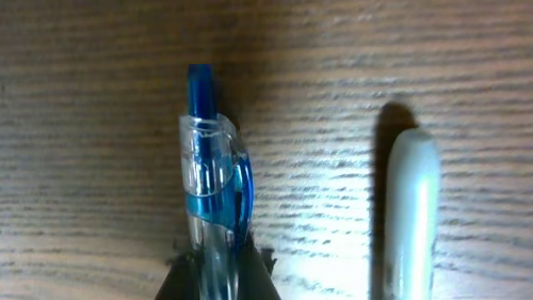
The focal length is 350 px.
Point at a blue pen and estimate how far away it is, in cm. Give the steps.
Pixel: (214, 157)
Edges: (186, 199), (251, 192)
Size in pixels = sqrt((251 - 186)^2 + (199 - 192)^2) = 65 px
Actual size: about 1.6 cm
Distance = focal length * actual size / size in pixels = 350 * 1.6 / 65 = 8.6 cm
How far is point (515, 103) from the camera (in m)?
0.078
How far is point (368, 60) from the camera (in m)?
0.076
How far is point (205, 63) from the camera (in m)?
0.077
